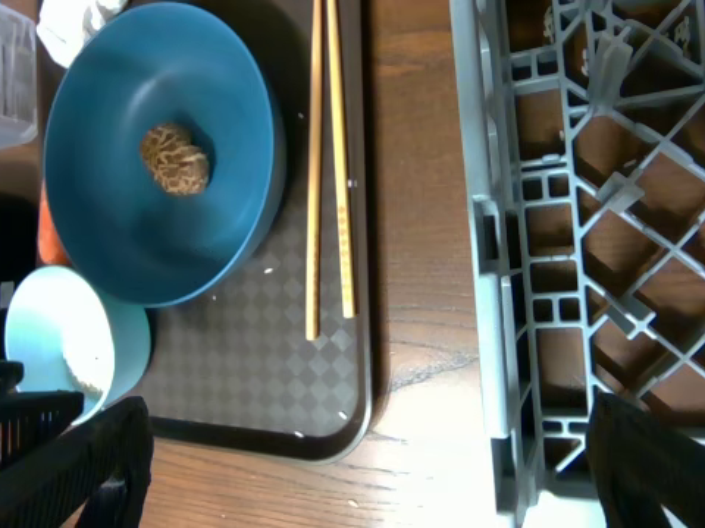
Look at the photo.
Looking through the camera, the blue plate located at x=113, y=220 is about 0.382 meters away.
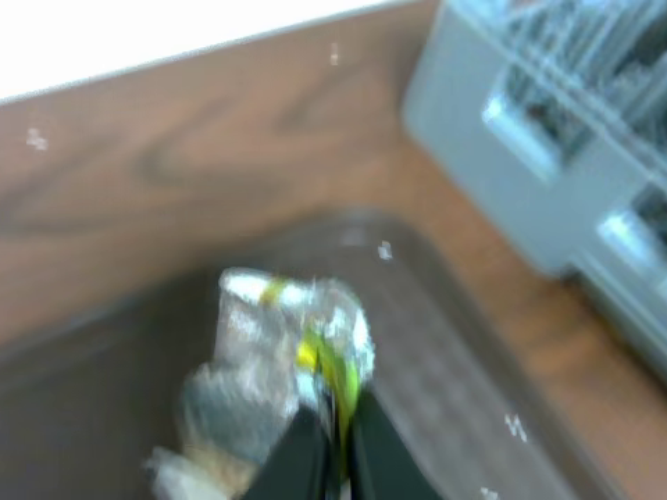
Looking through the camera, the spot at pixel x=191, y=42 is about 0.356 meters away.
